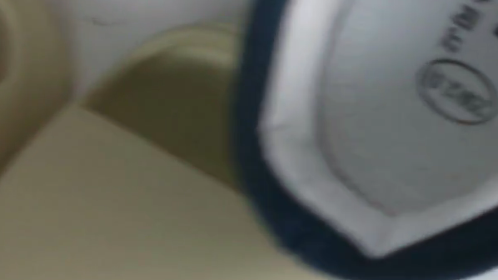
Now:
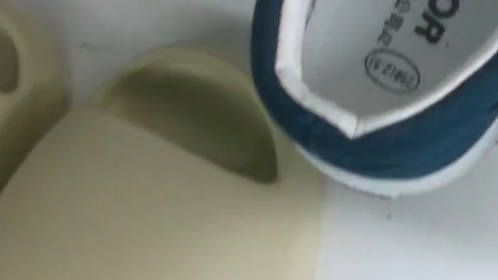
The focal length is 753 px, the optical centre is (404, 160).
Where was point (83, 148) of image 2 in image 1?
[69, 163]
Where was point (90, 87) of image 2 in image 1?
[94, 75]
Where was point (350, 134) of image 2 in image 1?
[371, 251]
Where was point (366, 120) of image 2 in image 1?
[401, 223]
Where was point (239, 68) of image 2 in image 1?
hidden
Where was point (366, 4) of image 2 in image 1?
out of view
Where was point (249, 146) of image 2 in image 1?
hidden
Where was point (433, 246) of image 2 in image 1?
out of view
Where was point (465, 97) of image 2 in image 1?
out of view
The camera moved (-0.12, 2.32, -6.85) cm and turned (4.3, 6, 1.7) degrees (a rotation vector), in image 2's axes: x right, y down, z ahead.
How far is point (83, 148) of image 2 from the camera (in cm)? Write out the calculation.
Same point in image 1: (69, 163)
Lens distortion: small
With the camera's turn undone = (69, 163) rotated by (-4.3, -6, -1.7) degrees = (-31, 233)
Parallax in x = -31 - 83 = -114 px
Pixels from centre = -31 - 404 = -435 px
Depth = (focal length · move right - pixels from centre · move ahead) / parallax = (753 · (-0.12) - (-435) · (-6.85)) / (-114) = (-90.36 - 2979.75) / (-114) = -3070.11 / (-114) = 26.9 cm
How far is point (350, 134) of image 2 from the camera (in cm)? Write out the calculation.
Same point in image 1: (371, 251)
Lens distortion: small
With the camera's turn undone = (371, 251) rotated by (-4.3, -6, -1.7) degrees = (294, 312)
Parallax in y = 312 - 134 = 178 px
Pixels from centre = 312 - 160 = 152 px
Depth = (focal length · move down - pixels from centre · move ahead) / parallax = (753 · 2.32 - 152 · (-6.85)) / 178 = (1746.96 - (-1041.2)) / 178 = 2788.16 / 178 = 15.7 cm
